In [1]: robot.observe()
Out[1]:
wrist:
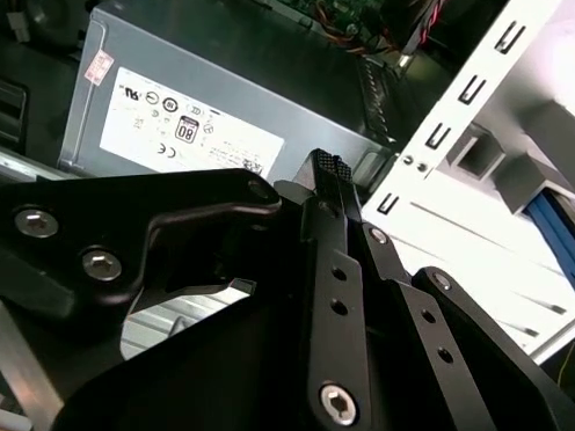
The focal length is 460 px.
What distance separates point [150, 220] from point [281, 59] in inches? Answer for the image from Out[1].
6.8 inches
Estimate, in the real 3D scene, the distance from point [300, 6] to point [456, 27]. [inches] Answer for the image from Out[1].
6.0 inches
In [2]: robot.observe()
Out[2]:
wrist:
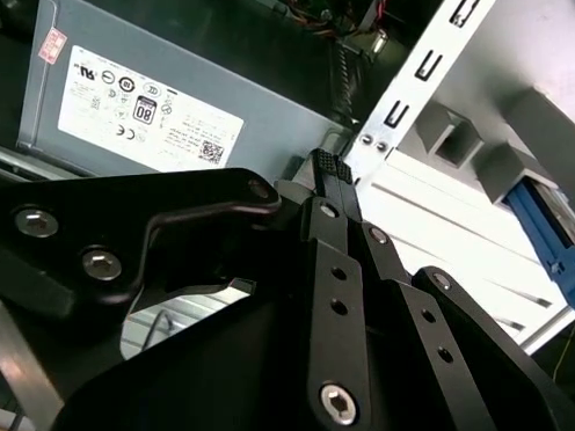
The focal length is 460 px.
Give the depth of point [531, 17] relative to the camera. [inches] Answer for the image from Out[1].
6.2 inches
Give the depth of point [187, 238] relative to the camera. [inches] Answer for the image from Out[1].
3.8 inches
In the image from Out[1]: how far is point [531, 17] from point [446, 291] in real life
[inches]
4.3 inches
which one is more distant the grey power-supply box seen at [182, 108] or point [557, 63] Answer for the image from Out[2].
point [557, 63]
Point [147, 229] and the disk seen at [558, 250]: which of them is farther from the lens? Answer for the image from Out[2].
the disk seen at [558, 250]
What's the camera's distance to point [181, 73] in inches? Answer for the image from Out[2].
7.7 inches
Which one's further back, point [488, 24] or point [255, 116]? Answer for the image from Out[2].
point [488, 24]
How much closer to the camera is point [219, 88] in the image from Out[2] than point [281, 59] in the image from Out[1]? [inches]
1.5 inches
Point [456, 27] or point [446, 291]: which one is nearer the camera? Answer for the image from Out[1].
point [446, 291]
